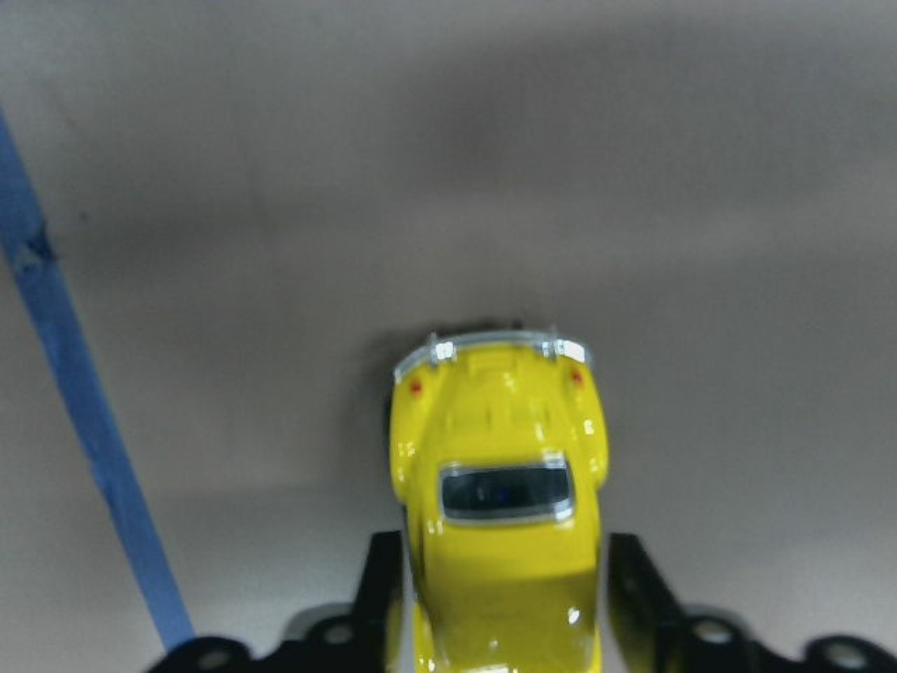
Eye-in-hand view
Operator: To aim at the car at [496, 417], where should the TCP go, across and up or down (mm)?
Robot: Left 3mm / up 44mm
Operator: How far back from the lens is the car (mm)?
Robot: Approximately 133mm
